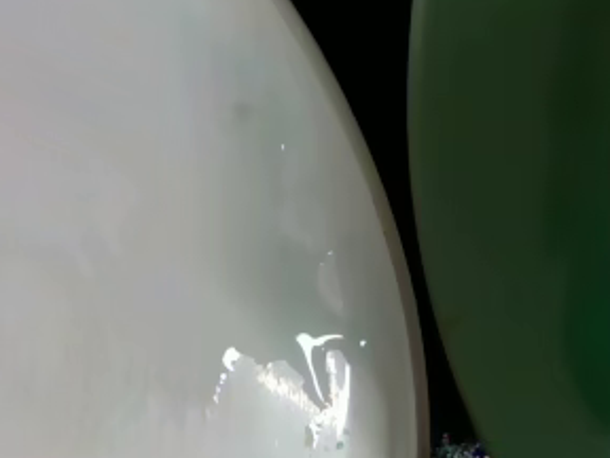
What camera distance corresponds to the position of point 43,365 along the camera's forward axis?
11.5 centimetres

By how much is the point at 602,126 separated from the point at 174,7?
0.054 m

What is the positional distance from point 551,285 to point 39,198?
0.074m

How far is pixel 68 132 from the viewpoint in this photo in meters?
0.101

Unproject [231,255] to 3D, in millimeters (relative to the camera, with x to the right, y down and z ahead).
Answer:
(-10, 4, 97)

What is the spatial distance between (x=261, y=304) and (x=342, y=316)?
1.2cm

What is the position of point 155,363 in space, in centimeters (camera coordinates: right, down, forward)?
(-2.2, 2.0, 10.7)

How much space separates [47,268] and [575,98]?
3.13 inches

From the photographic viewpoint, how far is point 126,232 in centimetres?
10.2

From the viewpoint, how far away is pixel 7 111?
10.4 cm

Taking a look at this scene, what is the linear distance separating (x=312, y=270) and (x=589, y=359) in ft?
0.122

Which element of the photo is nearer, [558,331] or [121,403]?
[558,331]

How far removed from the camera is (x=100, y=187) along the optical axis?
10.2cm

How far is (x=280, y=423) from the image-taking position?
0.328 ft

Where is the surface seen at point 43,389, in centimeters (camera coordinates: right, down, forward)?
(-4.2, 2.6, 11.6)

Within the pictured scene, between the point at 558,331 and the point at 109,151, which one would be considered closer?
the point at 558,331

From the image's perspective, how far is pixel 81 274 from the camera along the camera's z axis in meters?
0.107

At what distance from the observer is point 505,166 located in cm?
7.7

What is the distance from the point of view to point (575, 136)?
2.93 inches

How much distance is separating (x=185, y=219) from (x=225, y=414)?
0.030 metres
